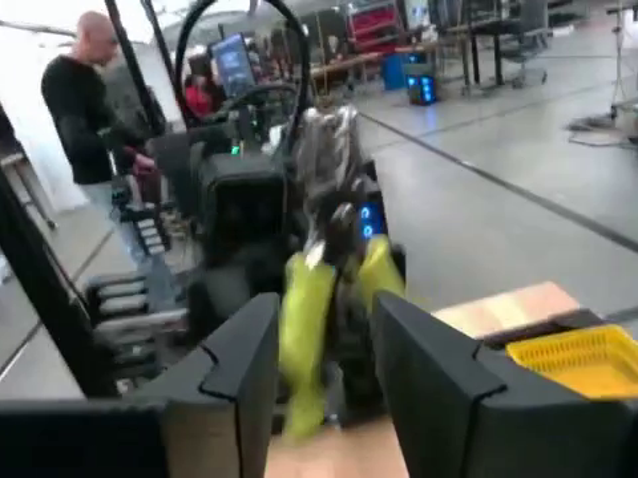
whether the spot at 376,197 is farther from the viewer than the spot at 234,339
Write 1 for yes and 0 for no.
1

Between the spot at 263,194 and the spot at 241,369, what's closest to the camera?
The spot at 241,369 is in front.

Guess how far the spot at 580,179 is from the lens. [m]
Somewhere near 3.17 meters.

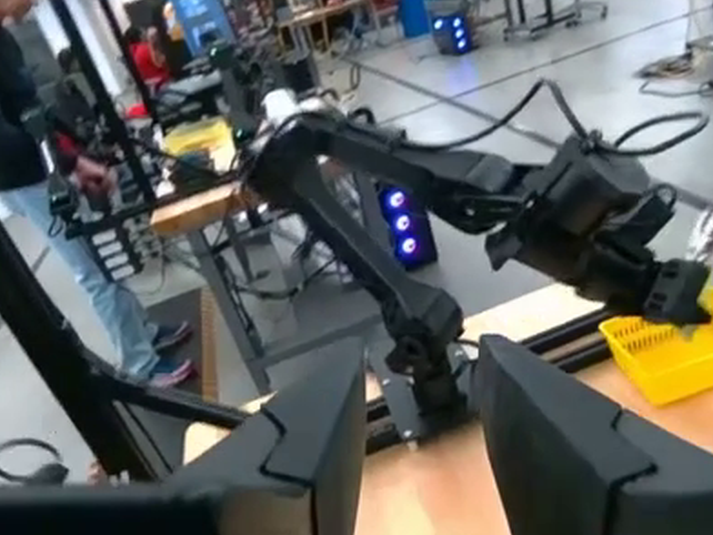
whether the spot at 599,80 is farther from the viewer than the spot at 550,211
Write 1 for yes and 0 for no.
1

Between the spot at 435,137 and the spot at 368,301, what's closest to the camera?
The spot at 368,301 is in front.

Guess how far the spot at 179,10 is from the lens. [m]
Somewhere near 3.15 meters.

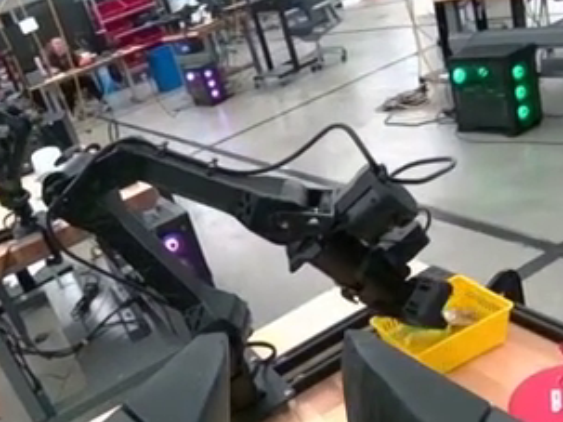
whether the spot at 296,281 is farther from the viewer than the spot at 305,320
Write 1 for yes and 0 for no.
1

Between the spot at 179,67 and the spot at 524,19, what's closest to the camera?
The spot at 524,19 is in front.

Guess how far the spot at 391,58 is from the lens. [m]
Somewhere near 6.08 meters.

